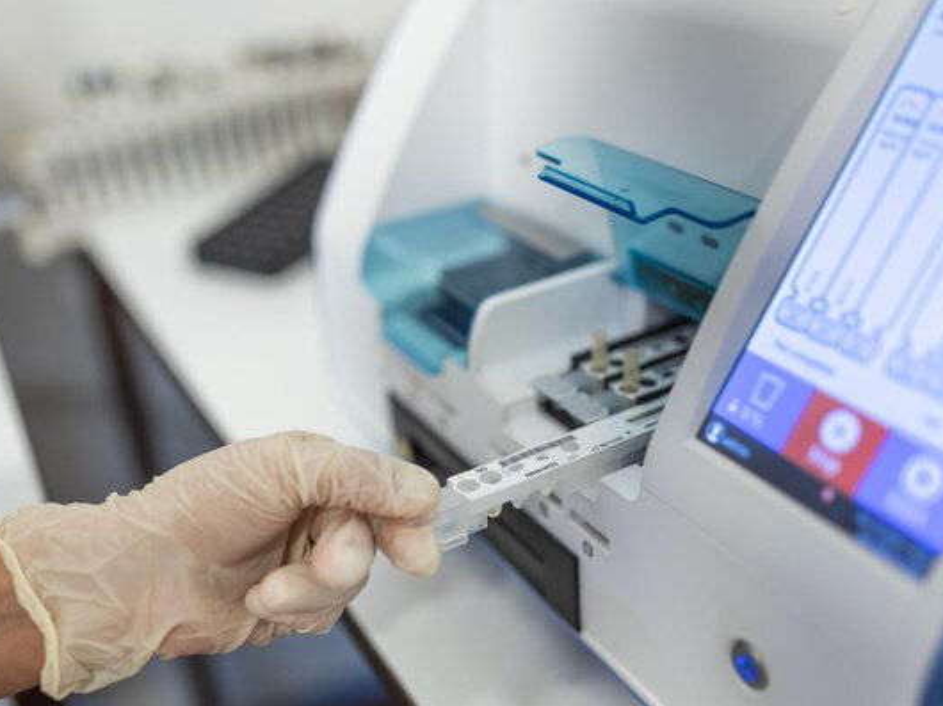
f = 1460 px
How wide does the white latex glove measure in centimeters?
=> 8.1
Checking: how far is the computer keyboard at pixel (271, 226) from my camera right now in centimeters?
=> 112.6
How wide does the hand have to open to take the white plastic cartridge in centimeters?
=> 2.2
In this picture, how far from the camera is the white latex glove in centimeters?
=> 62.7
